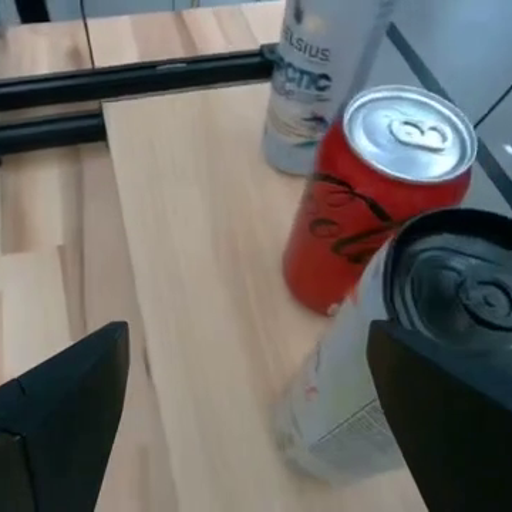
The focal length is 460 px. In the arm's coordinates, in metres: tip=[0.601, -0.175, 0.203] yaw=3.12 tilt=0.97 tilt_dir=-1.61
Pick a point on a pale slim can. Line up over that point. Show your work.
Pale slim can: pixel (320, 71)
Going straight down, the gripper lands at: (222, 464)
Gap right in the image: about 0.052 m
Gap up in the image: about 0.183 m
Image right, in the arm's axes = (cos(yaw), sin(yaw)) = (cos(3.12), sin(3.12)) = (-1.000, 0.022)
Image up, in the arm's axes = (-sin(yaw), cos(yaw)) = (-0.022, -1.000)
Move = gap right * image right + gap up * image up = 0.052 * (-1.000, 0.022) + 0.183 * (-0.022, -1.000) = (-0.056, -0.182) m
Goal = tip + move = (0.601, -0.175) + (-0.056, -0.182) = (0.545, -0.357) m
Distance to move = sqrt((-0.056)^2 + (-0.182)^2) = 0.190 m
Lined up before the move (within 0.02 m)? 0.190 >= 0.02, so no
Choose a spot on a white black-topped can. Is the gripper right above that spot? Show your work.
White black-topped can: pixel (346, 387)
Going straight down, the gripper lands at: (222, 464)
Gap right in the image: about 0.036 m
Gap up in the image: about 0.005 m
Image right, in the arm's axes = (cos(yaw), sin(yaw)) = (cos(3.12), sin(3.12)) = (-1.000, 0.022)
Image up, in the arm's axes = (-sin(yaw), cos(yaw)) = (-0.022, -1.000)
Move = gap right * image right + gap up * image up = 0.036 * (-1.000, 0.022) + 0.005 * (-0.022, -1.000) = (-0.036, -0.004) m
Goal = tip + move = (0.601, -0.175) + (-0.036, -0.004) = (0.565, -0.179) m
Distance to move = sqrt((-0.036)^2 + (-0.004)^2) = 0.036 m
Lined up (within 0.02 m)? 0.036 >= 0.02, so no
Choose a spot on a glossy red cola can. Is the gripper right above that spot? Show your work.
Glossy red cola can: pixel (373, 199)
Going straight down, the gripper lands at: (222, 464)
Gap right in the image: about 0.056 m
Gap up in the image: about 0.077 m
Image right, in the arm's axes = (cos(yaw), sin(yaw)) = (cos(3.12), sin(3.12)) = (-1.000, 0.022)
Image up, in the arm's axes = (-sin(yaw), cos(yaw)) = (-0.022, -1.000)
Move = gap right * image right + gap up * image up = 0.056 * (-1.000, 0.022) + 0.077 * (-0.022, -1.000) = (-0.058, -0.076) m
Goal = tip + move = (0.601, -0.175) + (-0.058, -0.076) = (0.543, -0.251) m
Distance to move = sqrt((-0.058)^2 + (-0.076)^2) = 0.096 m
Lined up (within 0.02 m)? 0.096 >= 0.02, so no
